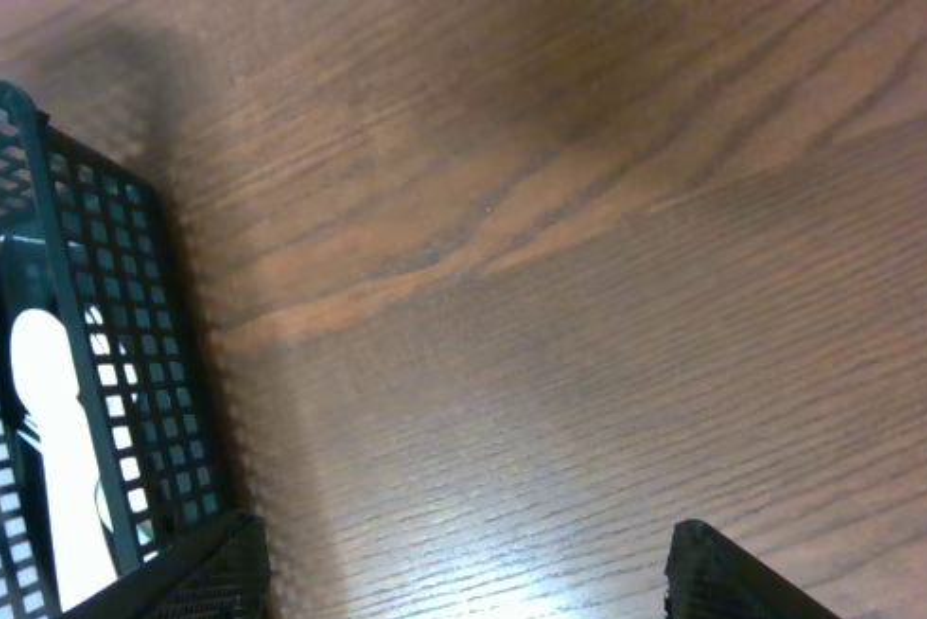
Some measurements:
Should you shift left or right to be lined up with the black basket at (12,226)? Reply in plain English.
Horizontally, the black basket at (12,226) is offset from the gripper to the left.
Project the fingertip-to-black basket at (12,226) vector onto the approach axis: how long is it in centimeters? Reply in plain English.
For the fingertips to be even with the black basket at (12,226), the arm must advance 23.3 centimeters.
